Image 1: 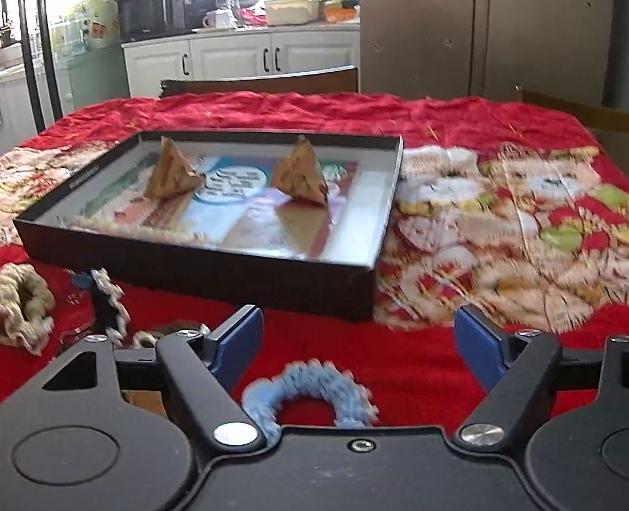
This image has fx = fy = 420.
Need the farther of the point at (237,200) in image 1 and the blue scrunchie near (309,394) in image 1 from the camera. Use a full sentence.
Of the point at (237,200) in image 1 and the blue scrunchie near (309,394) in image 1, the more distant from the viewpoint is the point at (237,200) in image 1.
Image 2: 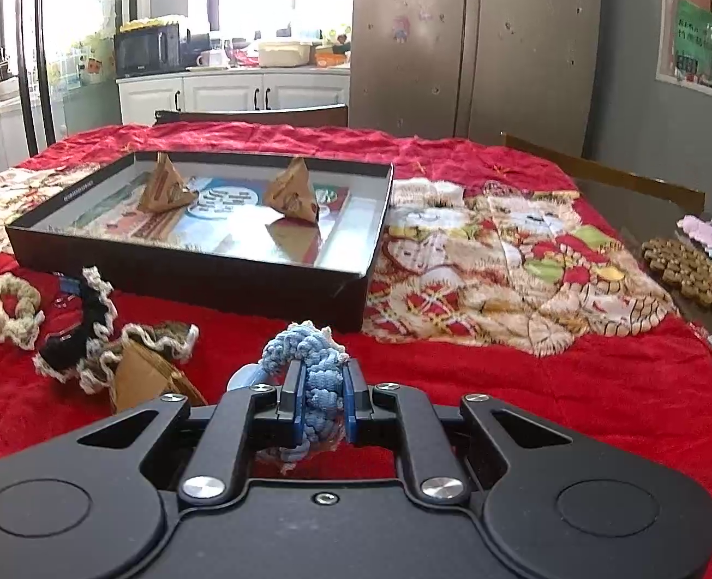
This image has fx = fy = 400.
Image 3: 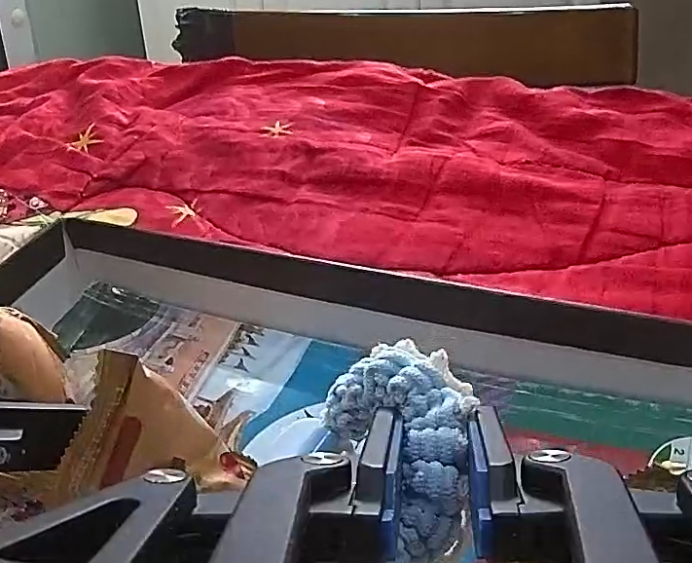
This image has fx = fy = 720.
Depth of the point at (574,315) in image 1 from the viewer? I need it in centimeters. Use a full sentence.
The z-distance from the camera to the point at (574,315) in image 1 is 23.5 cm.
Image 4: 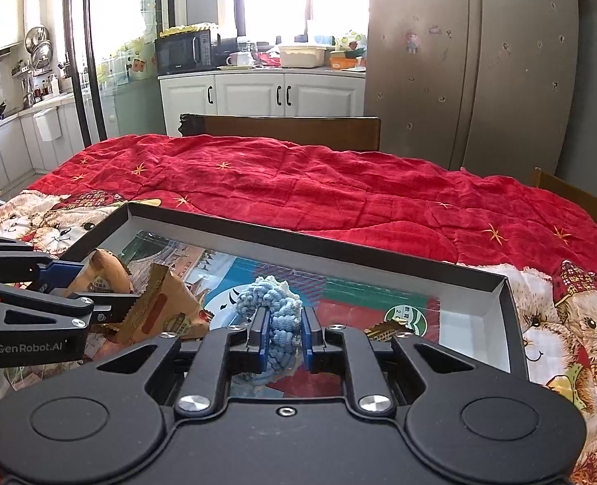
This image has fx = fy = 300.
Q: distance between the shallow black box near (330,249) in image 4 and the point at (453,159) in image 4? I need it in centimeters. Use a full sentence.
The straight-line distance between the shallow black box near (330,249) in image 4 and the point at (453,159) in image 4 is 115.8 cm.
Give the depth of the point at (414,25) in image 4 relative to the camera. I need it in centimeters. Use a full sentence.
The photo places the point at (414,25) in image 4 at a depth of 89.3 cm.
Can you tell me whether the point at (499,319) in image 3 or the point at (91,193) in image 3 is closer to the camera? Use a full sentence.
Of the point at (499,319) in image 3 and the point at (91,193) in image 3, the lower depth value goes to the point at (499,319) in image 3.
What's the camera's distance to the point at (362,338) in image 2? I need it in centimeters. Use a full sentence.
The point at (362,338) in image 2 sits 24.6 cm from the camera.
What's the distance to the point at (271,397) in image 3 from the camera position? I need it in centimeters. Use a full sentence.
Measured from the camera, the point at (271,397) in image 3 is 23.8 cm away.
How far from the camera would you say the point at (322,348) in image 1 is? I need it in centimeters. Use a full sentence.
The distance between the lens and the point at (322,348) in image 1 is 24.1 cm.
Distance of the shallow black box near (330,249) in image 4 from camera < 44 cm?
yes
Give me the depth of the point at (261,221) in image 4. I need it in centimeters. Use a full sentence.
The estimated depth of the point at (261,221) in image 4 from the camera is 30.2 cm.
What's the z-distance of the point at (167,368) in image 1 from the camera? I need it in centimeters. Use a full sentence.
The distance between the camera and the point at (167,368) in image 1 comes out to 8.0 cm.
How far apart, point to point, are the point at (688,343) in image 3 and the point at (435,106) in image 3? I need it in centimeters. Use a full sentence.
The point at (688,343) in image 3 and the point at (435,106) in image 3 are 26.4 cm apart.
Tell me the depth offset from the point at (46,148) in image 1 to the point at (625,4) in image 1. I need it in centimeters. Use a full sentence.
How much farther the point at (625,4) in image 1 is than the point at (46,148) in image 1 from the camera: 38.2 cm.
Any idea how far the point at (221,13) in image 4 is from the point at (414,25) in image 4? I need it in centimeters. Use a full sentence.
From the point at (221,13) in image 4 to the point at (414,25) in image 4 it is 149.4 cm.
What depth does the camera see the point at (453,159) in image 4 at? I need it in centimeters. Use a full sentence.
By my estimate, the point at (453,159) in image 4 is 113.0 cm from the camera.
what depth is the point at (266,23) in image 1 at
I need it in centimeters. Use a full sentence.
The depth of the point at (266,23) in image 1 is 181.2 cm.
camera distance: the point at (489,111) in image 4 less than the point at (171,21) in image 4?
yes
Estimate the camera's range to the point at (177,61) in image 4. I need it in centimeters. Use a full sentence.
The range from the camera to the point at (177,61) in image 4 is 164.8 cm.
